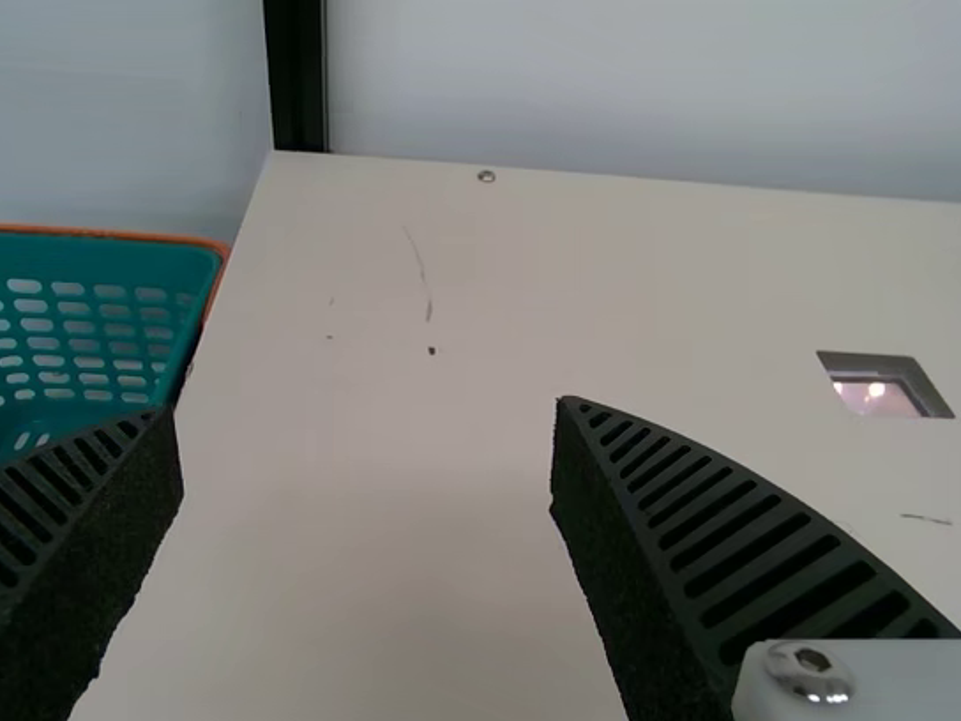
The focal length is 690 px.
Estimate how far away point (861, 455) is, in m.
0.354
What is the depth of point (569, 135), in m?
0.560
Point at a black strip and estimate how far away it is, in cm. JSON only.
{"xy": [290, 89], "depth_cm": 50.5}
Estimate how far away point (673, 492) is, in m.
0.101
